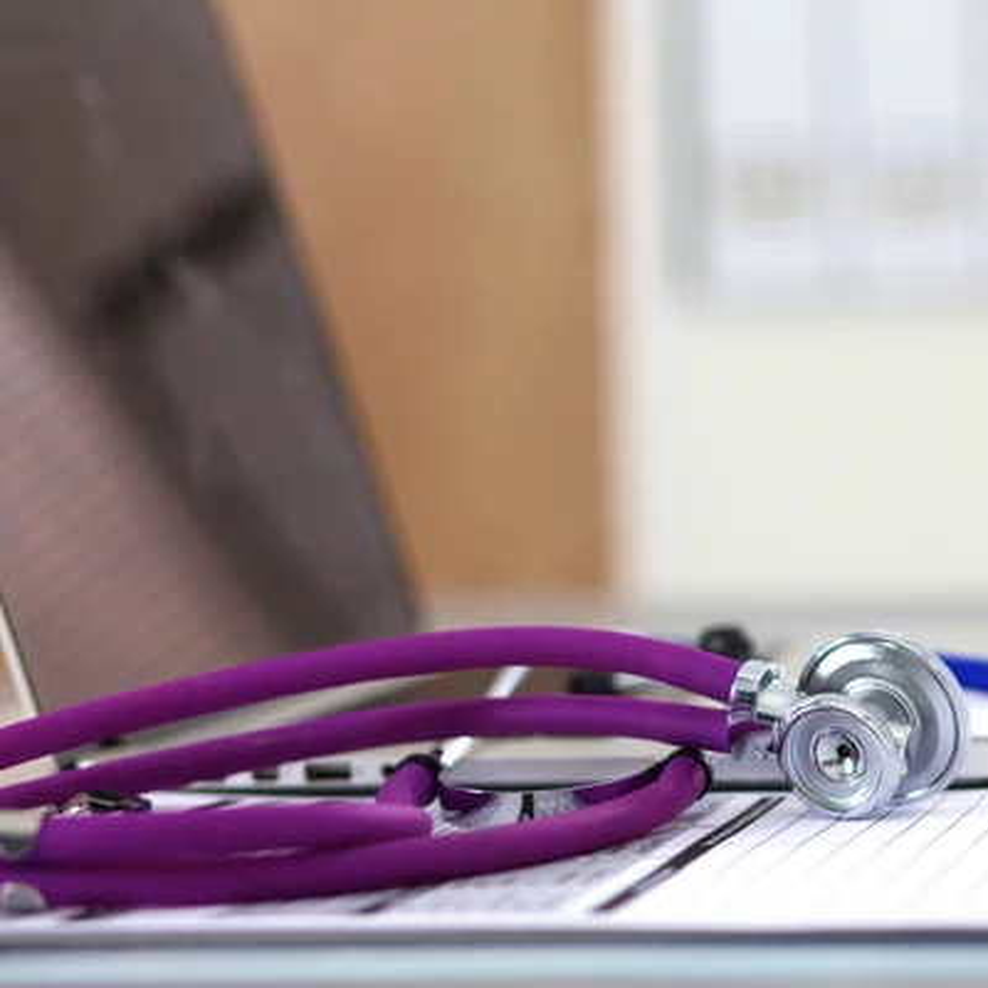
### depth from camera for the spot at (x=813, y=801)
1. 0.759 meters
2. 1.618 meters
1.

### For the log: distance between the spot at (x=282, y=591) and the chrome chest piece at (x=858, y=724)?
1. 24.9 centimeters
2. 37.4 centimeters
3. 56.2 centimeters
2.

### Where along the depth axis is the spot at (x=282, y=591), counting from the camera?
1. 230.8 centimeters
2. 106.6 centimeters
2.

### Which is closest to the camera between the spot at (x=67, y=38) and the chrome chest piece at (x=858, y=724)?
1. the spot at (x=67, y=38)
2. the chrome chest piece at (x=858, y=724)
2.

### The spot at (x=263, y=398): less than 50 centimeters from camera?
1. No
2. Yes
1.

